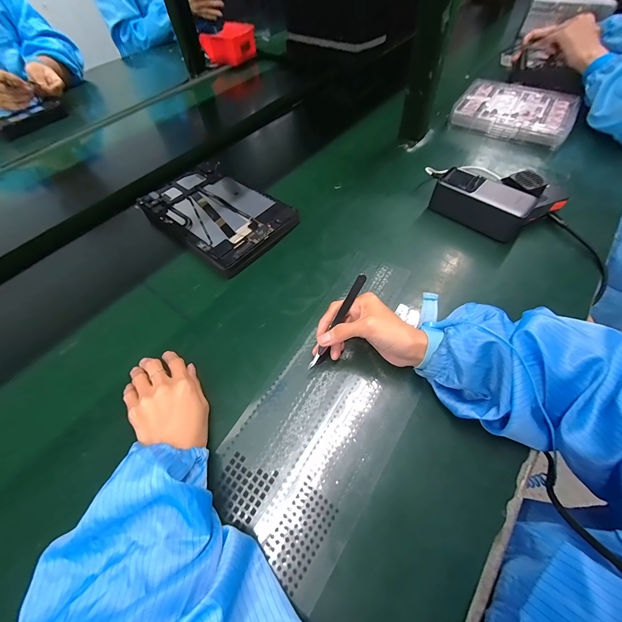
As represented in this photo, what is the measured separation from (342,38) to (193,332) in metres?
0.853

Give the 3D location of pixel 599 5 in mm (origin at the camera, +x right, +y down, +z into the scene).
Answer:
(763, -809, 756)

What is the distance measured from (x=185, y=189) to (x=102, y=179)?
2.632 feet

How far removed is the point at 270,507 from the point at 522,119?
2.501ft

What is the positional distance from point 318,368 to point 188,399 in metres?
0.139

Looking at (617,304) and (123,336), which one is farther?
(617,304)

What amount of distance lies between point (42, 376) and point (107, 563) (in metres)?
0.236

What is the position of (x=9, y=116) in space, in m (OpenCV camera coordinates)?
(-0.744, -0.481, 0.704)

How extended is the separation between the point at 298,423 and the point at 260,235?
26.9 centimetres

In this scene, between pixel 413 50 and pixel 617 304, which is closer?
pixel 413 50

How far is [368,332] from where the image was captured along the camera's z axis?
0.927ft

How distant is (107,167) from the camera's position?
1034 millimetres

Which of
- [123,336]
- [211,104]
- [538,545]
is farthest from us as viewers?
[211,104]

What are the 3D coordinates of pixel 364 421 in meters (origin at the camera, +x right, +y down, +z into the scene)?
(0.056, 0.115, 0.296)

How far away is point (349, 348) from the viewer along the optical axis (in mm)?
333

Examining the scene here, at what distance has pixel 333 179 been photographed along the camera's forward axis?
0.536 meters

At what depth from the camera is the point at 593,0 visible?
0.763 m

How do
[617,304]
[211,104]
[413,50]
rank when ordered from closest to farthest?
1. [413,50]
2. [617,304]
3. [211,104]

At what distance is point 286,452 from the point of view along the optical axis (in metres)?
0.281

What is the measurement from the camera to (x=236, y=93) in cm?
88.8

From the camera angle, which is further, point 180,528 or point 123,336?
point 123,336

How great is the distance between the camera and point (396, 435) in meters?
0.286

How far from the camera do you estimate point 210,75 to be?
823 millimetres
